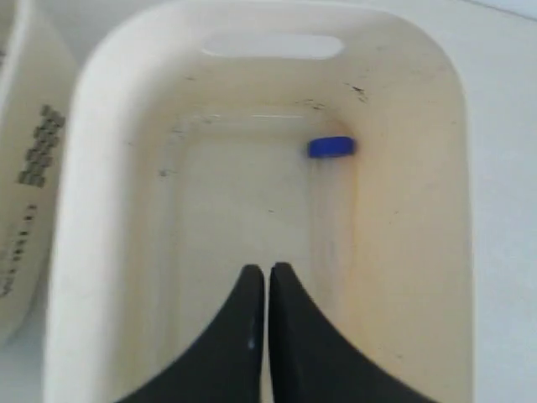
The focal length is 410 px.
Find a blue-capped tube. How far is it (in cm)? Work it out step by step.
Position in the image: (331, 147)
Opposite edges: (332, 137), (332, 317)
Size in pixels = 317 − 137 = 180 px
Actual size ≈ 13.8 cm
Depth = focal length × actual size ÷ size in pixels = 410 × 13.8 ÷ 180 = 31.4 cm
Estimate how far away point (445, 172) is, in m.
0.218
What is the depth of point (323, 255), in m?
0.323
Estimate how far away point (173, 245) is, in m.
0.310
